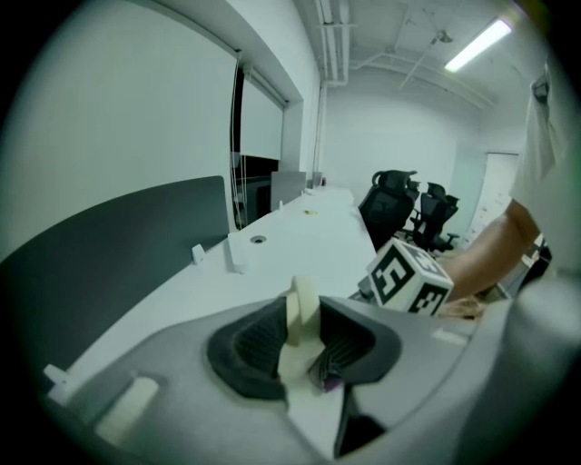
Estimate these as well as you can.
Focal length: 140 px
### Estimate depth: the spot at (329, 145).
231.8 centimeters, roughly.

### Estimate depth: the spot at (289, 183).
101.5 centimeters, roughly.

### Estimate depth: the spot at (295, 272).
40.2 centimeters, roughly.

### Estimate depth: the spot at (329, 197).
150.1 centimeters, roughly.

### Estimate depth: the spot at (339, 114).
203.3 centimeters, roughly.

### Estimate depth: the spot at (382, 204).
76.3 centimeters, roughly.

